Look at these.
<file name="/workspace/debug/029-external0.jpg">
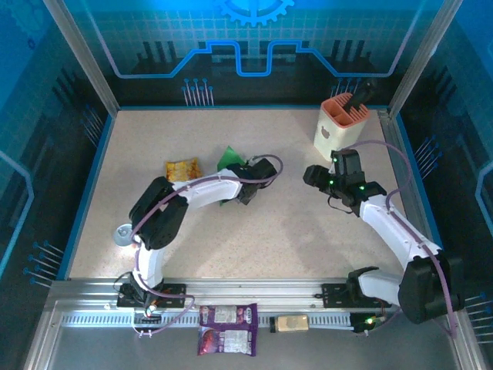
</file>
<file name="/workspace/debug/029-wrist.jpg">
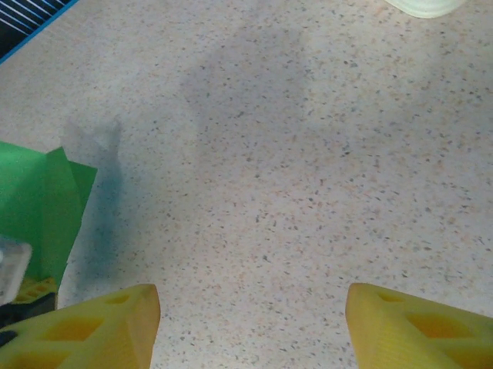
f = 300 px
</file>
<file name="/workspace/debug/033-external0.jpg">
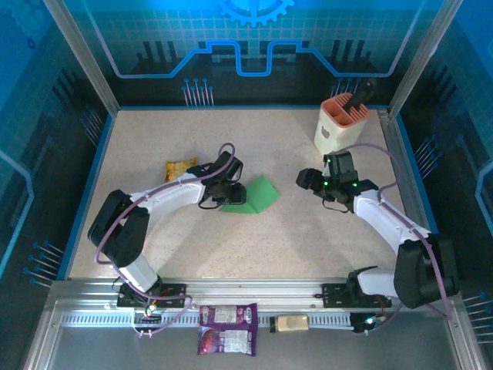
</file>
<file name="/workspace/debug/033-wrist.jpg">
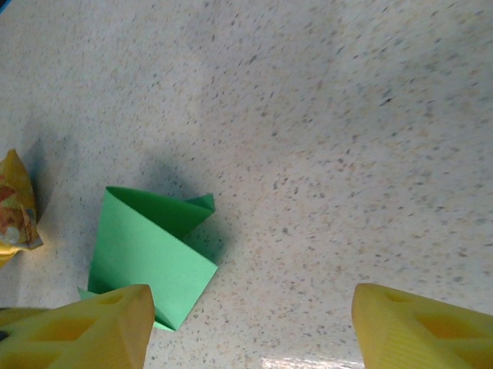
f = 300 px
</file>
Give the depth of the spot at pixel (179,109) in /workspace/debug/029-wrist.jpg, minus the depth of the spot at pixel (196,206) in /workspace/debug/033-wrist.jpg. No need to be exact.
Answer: 0.08 metres
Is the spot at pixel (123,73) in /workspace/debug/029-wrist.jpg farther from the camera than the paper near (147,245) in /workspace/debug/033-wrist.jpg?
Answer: Yes
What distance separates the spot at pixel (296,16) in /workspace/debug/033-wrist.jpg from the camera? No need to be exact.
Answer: 0.21 metres
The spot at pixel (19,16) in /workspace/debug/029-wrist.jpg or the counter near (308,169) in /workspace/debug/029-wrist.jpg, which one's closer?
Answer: The counter near (308,169) in /workspace/debug/029-wrist.jpg
